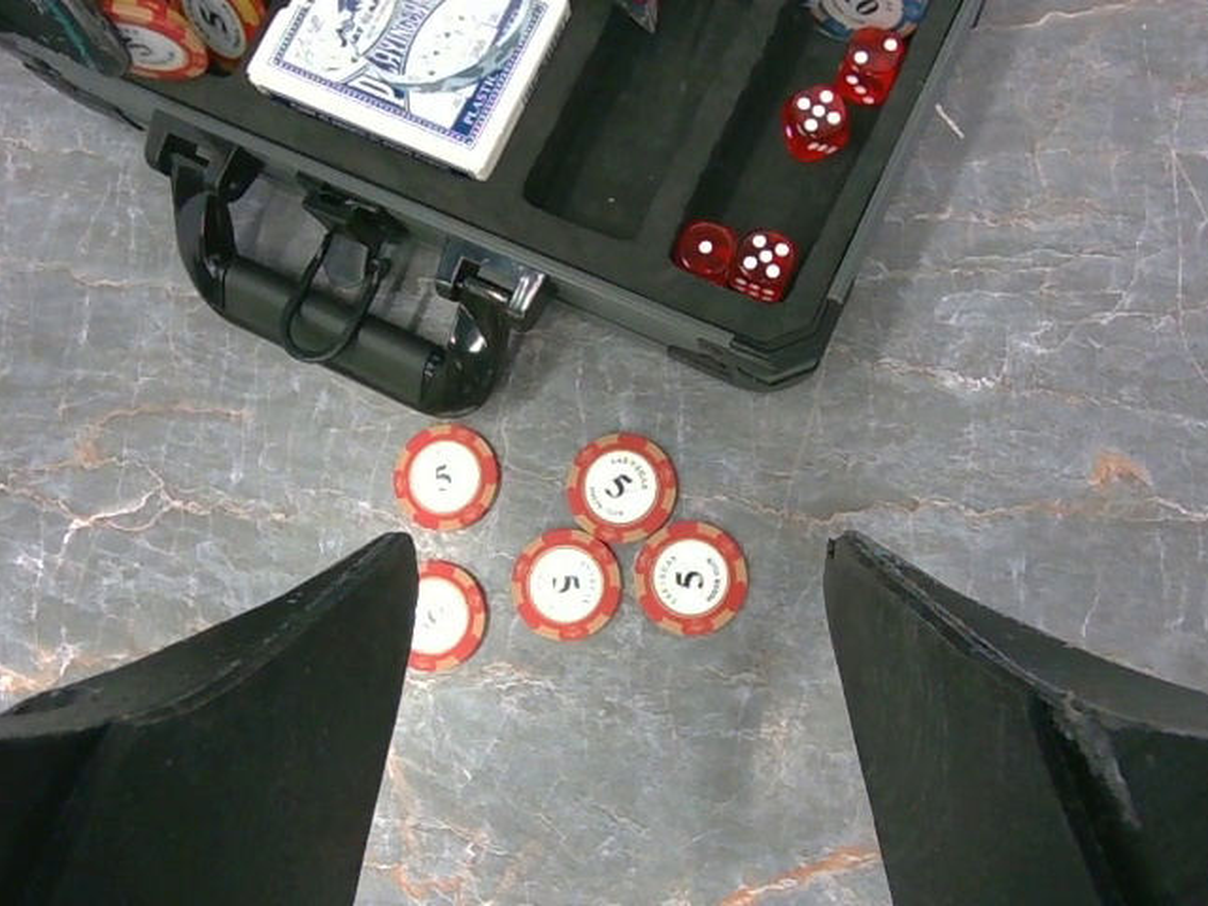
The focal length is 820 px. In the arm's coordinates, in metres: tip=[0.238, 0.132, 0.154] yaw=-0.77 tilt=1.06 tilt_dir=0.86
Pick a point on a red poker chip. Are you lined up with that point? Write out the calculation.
Red poker chip: pixel (689, 567)
Where the gripper would land if lowered straight down: (666, 571)
Error right in the image ≈ 0.009 m
Error up in the image ≈ 0.001 m
Image right, in the arm's axes = (cos(yaw), sin(yaw)) = (cos(-0.77), sin(-0.77)) = (0.718, -0.696)
Image up, in the arm's axes = (-sin(yaw), cos(yaw)) = (0.696, 0.718)
Move = error right × image right + error up × image up = 0.009 × (0.718, -0.696) + 0.001 × (0.696, 0.718) = (0.007, -0.006) m
New position = tip + move = (0.238, 0.132) + (0.007, -0.006) = (0.245, 0.126) m
Distance to move = √(0.007² + (-0.006)²) = 0.009 m
Lined up (within 0.02 m)? 0.009 < 0.02, so yes
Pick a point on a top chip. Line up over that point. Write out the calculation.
Top chip: pixel (446, 472)
Where the gripper would land if lowered straight down: (666, 571)
Error right in the image ≈ -0.081 m
Error up in the image ≈ 0.037 m
Image right, in the arm's axes = (cos(yaw), sin(yaw)) = (cos(-0.77), sin(-0.77)) = (0.718, -0.696)
Image up, in the arm's axes = (-sin(yaw), cos(yaw)) = (0.696, 0.718)
Move = error right × image right + error up × image up = -0.081 × (0.718, -0.696) + 0.037 × (0.696, 0.718) = (-0.032, 0.083) m
New position = tip + move = (0.238, 0.132) + (-0.032, 0.083) = (0.206, 0.215) m
Distance to move = √((-0.032)² + 0.083²) = 0.089 m
Lined up to begin with (within 0.02 m)? 0.089 ≥ 0.02, so no
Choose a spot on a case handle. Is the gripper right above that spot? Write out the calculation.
Case handle: pixel (440, 378)
Where the gripper would land if lowered straight down: (666, 571)
Error right in the image ≈ -0.077 m
Error up in the image ≈ 0.067 m
Image right, in the arm's axes = (cos(yaw), sin(yaw)) = (cos(-0.77), sin(-0.77)) = (0.718, -0.696)
Image up, in the arm's axes = (-sin(yaw), cos(yaw)) = (0.696, 0.718)
Move = error right × image right + error up × image up = -0.077 × (0.718, -0.696) + 0.067 × (0.696, 0.718) = (-0.009, 0.102) m
New position = tip + move = (0.238, 0.132) + (-0.009, 0.102) = (0.229, 0.234) m
Distance to move = √((-0.009)² + 0.102²) = 0.102 m
Lined up (within 0.02 m)? 0.102 ≥ 0.02, so no
